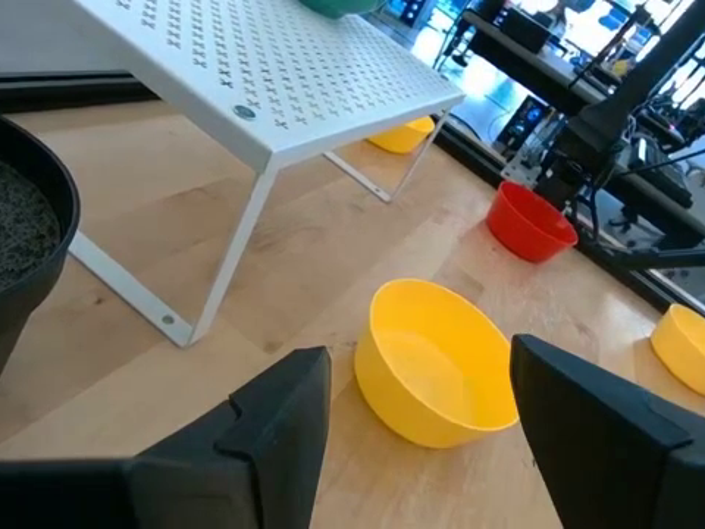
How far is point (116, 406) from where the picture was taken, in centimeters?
23.2 centimeters.
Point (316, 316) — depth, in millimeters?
342 millimeters.
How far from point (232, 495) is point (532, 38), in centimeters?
123.8 centimeters.
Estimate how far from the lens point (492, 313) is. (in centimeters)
45.7 centimeters.
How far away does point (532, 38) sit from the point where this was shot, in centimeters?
107.9 centimeters.
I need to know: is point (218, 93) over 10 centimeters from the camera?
Yes.
